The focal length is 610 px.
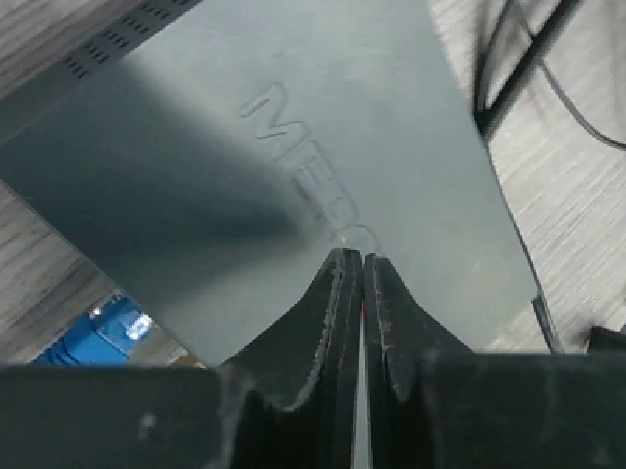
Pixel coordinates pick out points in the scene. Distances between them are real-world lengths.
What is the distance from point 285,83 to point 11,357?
99mm

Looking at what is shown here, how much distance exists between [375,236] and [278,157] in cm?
4.1

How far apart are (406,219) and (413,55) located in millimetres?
47

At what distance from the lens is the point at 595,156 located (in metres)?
0.267

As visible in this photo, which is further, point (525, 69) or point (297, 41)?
point (525, 69)

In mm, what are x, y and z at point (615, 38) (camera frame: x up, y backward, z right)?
(81, -236, 125)

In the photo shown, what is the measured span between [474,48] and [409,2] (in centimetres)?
6.3

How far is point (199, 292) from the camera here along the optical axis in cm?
14.8

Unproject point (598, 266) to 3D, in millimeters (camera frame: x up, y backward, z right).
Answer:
(-17, -317, 154)

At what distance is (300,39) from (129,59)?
0.037m

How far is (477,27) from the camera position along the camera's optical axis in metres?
0.194

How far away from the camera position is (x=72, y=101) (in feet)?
0.379

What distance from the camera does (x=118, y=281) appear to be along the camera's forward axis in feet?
0.446

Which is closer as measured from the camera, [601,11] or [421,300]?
[421,300]

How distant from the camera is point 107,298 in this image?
0.169 meters

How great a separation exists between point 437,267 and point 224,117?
3.50 inches

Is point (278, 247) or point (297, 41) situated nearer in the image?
point (297, 41)

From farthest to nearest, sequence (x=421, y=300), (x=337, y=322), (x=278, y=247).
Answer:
1. (x=421, y=300)
2. (x=278, y=247)
3. (x=337, y=322)

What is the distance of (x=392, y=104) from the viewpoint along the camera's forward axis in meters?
0.153

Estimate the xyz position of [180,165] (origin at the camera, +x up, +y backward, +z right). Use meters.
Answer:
(0.015, -0.131, -0.028)

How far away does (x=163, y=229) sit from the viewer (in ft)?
0.444

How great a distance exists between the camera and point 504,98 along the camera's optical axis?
202 mm

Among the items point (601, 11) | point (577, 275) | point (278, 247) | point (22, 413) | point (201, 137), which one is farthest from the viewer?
point (577, 275)
